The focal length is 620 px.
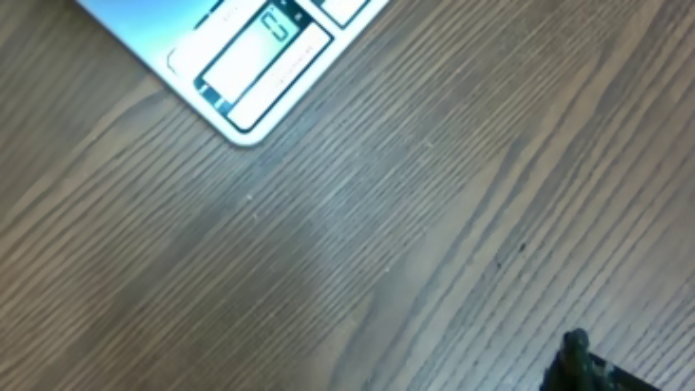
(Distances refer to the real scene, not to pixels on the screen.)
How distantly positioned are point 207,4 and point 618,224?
24.2 centimetres

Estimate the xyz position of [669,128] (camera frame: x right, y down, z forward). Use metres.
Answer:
(0.168, -0.037, 0.351)

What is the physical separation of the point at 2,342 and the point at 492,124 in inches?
11.04

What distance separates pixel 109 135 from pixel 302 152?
103 mm

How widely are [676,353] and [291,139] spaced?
0.228 m

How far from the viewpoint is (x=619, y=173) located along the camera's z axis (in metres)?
0.347

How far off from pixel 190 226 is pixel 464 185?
0.145 m

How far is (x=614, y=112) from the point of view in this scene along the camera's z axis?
0.348 meters

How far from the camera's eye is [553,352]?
1.117ft

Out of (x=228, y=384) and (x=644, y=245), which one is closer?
(x=228, y=384)

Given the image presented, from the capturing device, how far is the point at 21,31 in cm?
30.5

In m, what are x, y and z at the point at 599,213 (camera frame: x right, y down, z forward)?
(0.130, 0.009, 0.345)

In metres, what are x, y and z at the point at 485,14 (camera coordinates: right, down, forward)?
(0.073, -0.098, 0.339)

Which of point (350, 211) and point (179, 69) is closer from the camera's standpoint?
point (179, 69)

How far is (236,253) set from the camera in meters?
0.318

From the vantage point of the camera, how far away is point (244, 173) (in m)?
0.320

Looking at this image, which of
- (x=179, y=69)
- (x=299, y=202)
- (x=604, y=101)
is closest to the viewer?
(x=179, y=69)

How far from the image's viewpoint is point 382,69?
33.1 centimetres

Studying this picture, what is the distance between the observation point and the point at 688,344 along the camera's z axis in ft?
1.150

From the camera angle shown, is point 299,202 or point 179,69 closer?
point 179,69

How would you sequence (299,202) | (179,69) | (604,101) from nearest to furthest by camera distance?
(179,69)
(299,202)
(604,101)

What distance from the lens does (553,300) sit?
0.341m

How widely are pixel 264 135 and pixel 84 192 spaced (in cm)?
9.9
